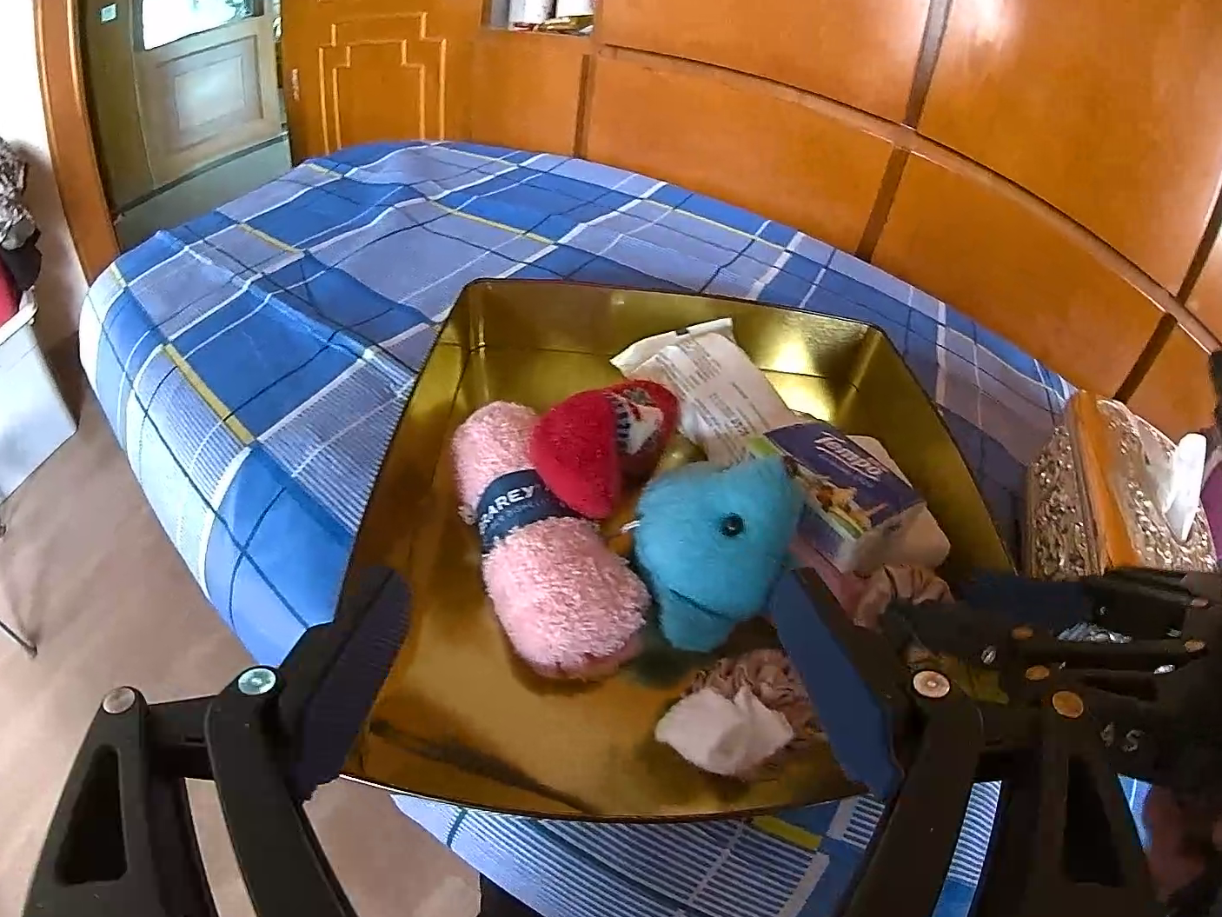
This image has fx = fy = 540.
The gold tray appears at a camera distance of 17.9 centimetres.
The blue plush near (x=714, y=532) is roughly 5.9 centimetres across.
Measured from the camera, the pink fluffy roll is 17.8 centimetres away.
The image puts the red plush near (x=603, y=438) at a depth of 21.9 centimetres.
